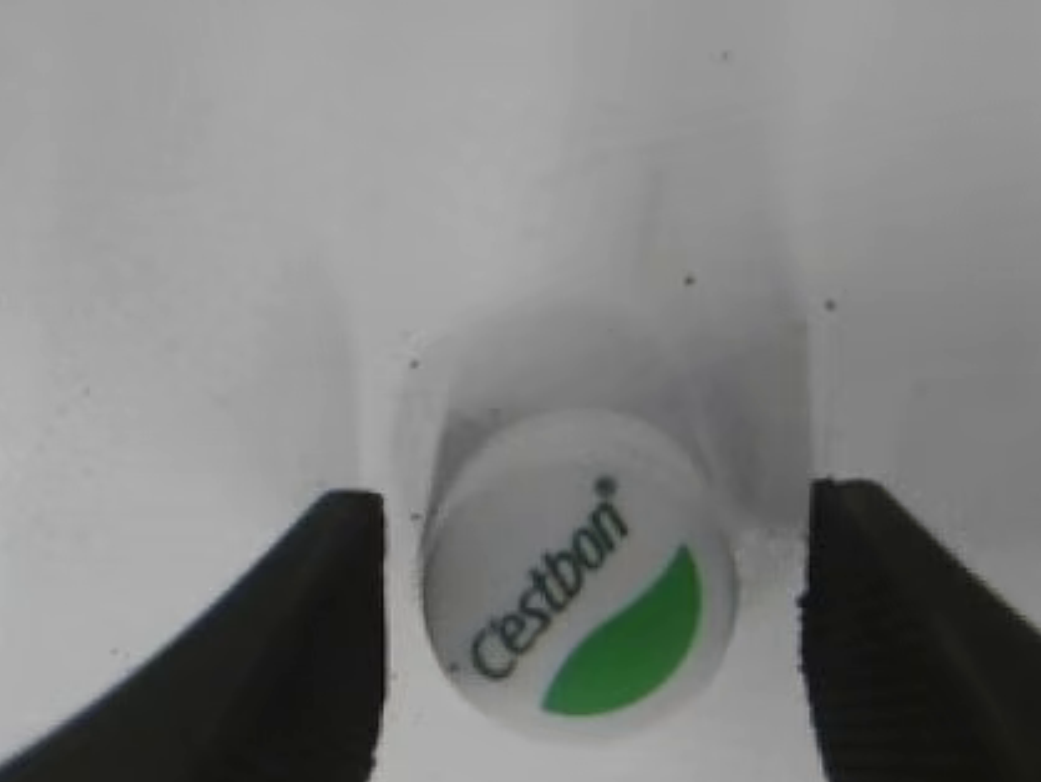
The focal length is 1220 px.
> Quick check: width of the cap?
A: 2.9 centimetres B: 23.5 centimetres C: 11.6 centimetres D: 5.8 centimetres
A: 2.9 centimetres
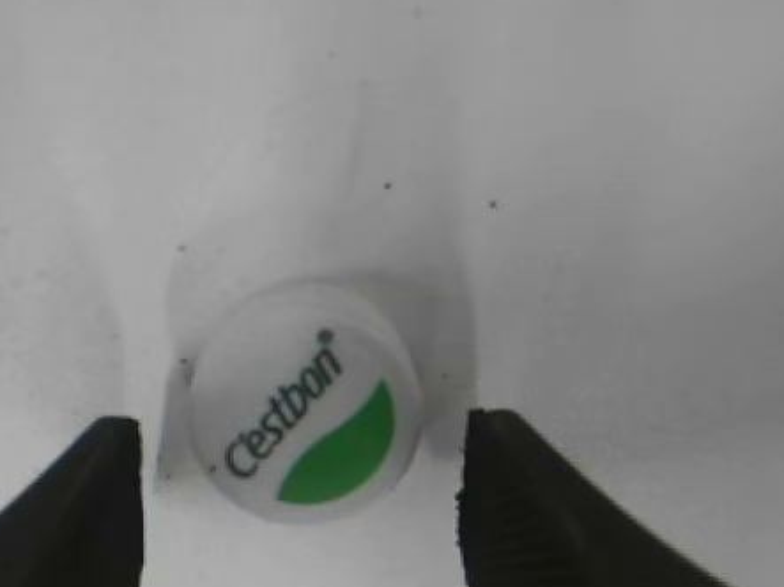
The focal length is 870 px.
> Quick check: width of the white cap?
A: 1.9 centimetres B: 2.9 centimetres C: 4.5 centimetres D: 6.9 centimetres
B: 2.9 centimetres
